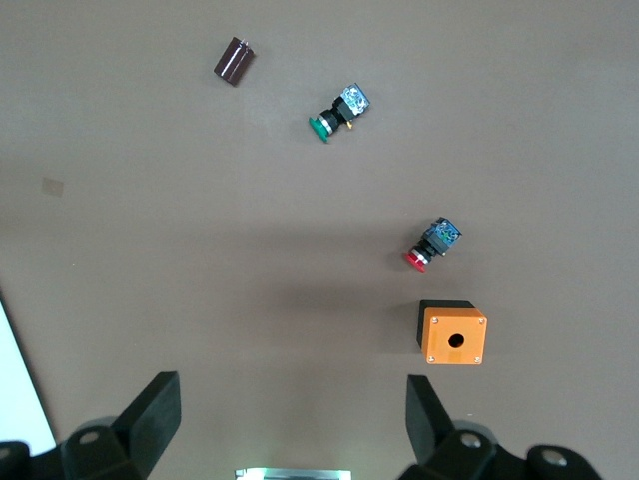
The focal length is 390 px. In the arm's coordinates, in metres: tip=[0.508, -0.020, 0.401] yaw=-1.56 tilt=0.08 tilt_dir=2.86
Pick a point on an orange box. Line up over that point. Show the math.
Orange box: pixel (454, 335)
Spot straight below the gripper: (317, 230)
Gap right in the image ≈ 0.190 m
Gap up in the image ≈ -0.146 m
Image right, in the arm's axes = (cos(yaw), sin(yaw)) = (cos(-1.56), sin(-1.56)) = (0.011, -1.000)
Image up, in the arm's axes = (-sin(yaw), cos(yaw)) = (1.000, 0.011)
Move = gap right * image right + gap up * image up = 0.190 * (0.011, -1.000) + (-0.146) * (1.000, 0.011) = (-0.144, -0.192) m
New position = tip + move = (0.508, -0.020) + (-0.144, -0.192) = (0.364, -0.212) m
Length of the move = sqrt((-0.144)^2 + (-0.192)^2) = 0.240 m
Lined up to begin with (within 0.02 m)? 0.240 >= 0.02, so no
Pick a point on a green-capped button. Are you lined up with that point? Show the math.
Green-capped button: pixel (338, 111)
Spot straight below the gripper: (317, 230)
Gap right in the image ≈ 0.031 m
Gap up in the image ≈ 0.160 m
Image right, in the arm's axes = (cos(yaw), sin(yaw)) = (cos(-1.56), sin(-1.56)) = (0.011, -1.000)
Image up, in the arm's axes = (-sin(yaw), cos(yaw)) = (1.000, 0.011)
Move = gap right * image right + gap up * image up = 0.031 * (0.011, -1.000) + 0.160 * (1.000, 0.011) = (0.160, -0.029) m
New position = tip + move = (0.508, -0.020) + (0.160, -0.029) = (0.668, -0.049) m
Length of the move = sqrt(0.160^2 + (-0.029)^2) = 0.163 m
Lined up (within 0.02 m)? 0.163 >= 0.02, so no
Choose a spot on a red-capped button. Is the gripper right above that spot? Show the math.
Red-capped button: pixel (430, 246)
Spot straight below the gripper: (317, 230)
Gap right in the image ≈ 0.158 m
Gap up in the image ≈ -0.022 m
Image right, in the arm's axes = (cos(yaw), sin(yaw)) = (cos(-1.56), sin(-1.56)) = (0.011, -1.000)
Image up, in the arm's axes = (-sin(yaw), cos(yaw)) = (1.000, 0.011)
Move = gap right * image right + gap up * image up = 0.158 * (0.011, -1.000) + (-0.022) * (1.000, 0.011) = (-0.020, -0.158) m
New position = tip + move = (0.508, -0.020) + (-0.020, -0.158) = (0.488, -0.178) m
Length of the move = sqrt((-0.020)^2 + (-0.158)^2) = 0.159 m
Lined up (within 0.02 m)? 0.159 >= 0.02, so no
